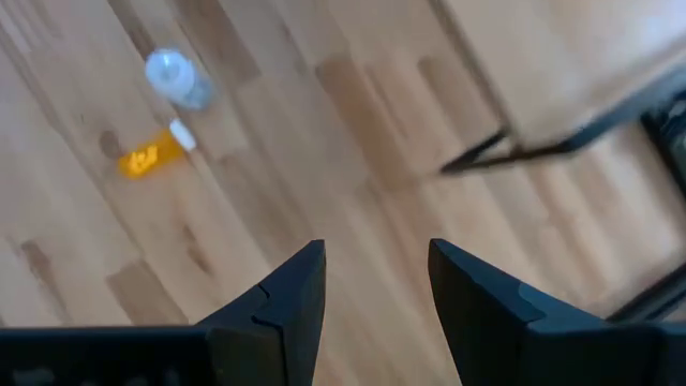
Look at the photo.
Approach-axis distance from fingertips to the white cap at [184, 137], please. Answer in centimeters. 20.6
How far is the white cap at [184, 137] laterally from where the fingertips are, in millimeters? 157 to the left
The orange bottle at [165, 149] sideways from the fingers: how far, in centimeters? 18.1 to the left
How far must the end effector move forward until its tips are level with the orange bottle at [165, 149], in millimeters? 215
